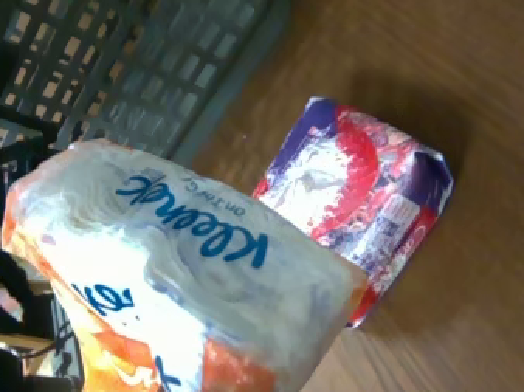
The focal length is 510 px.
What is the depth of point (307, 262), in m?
0.086
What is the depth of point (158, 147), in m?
0.569
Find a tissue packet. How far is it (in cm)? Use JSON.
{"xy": [357, 183], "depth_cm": 32.6}
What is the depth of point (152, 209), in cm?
9.4
